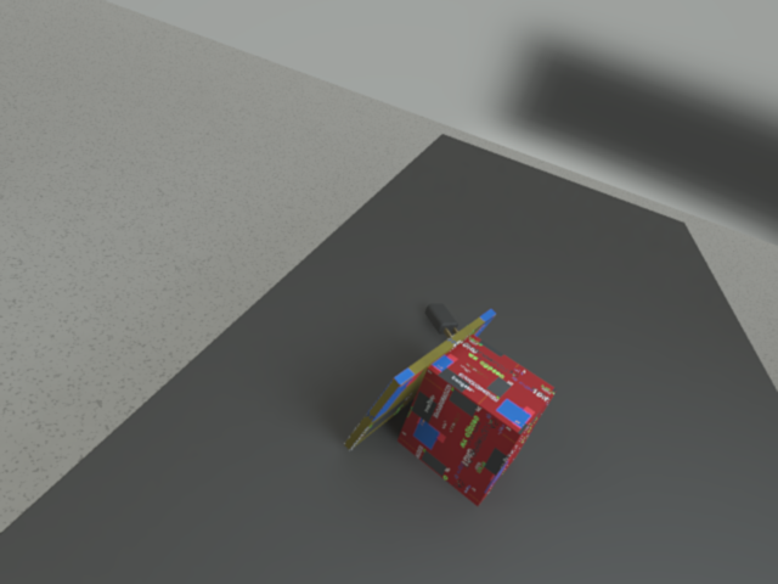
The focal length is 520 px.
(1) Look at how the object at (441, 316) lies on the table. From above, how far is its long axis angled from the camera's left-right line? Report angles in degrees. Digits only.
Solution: 67
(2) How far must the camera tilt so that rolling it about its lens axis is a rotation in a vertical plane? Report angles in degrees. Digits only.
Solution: 32
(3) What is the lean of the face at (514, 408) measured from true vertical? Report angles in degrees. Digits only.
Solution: 90
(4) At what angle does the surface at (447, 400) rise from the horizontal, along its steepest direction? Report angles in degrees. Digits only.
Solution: 90
